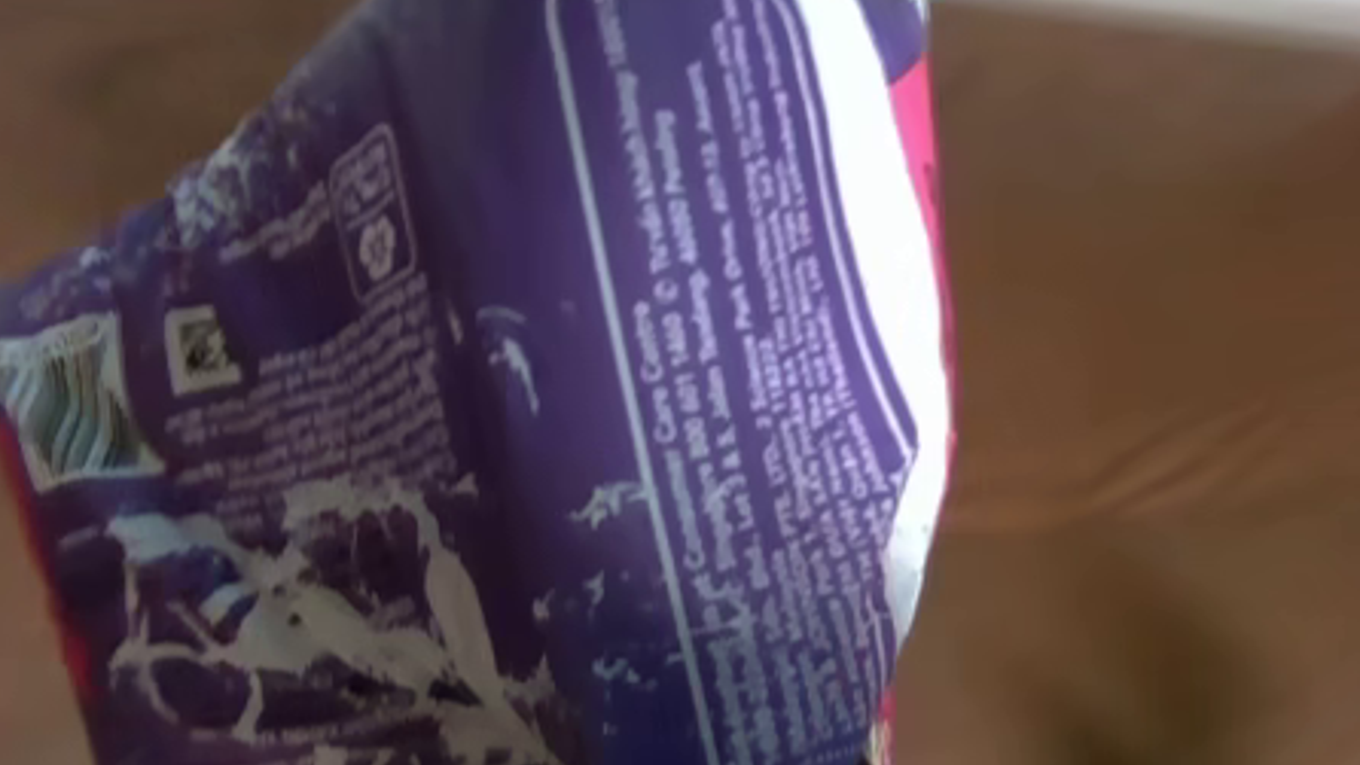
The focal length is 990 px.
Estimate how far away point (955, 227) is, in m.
0.567
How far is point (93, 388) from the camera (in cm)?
12.7
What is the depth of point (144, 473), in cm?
12.5
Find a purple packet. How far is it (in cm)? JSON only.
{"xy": [629, 419], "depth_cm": 6.2}
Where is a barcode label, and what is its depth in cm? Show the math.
Pixel: (53, 376)
Edges: (42, 334), (86, 477)
Size in pixels = sqrt((86 - 42)^2 + (477 - 334)^2) = 150 px
Physical size: about 2.0 cm
Depth = focal length * physical size / size in pixels = 990 * 2.0 / 150 = 13.2 cm
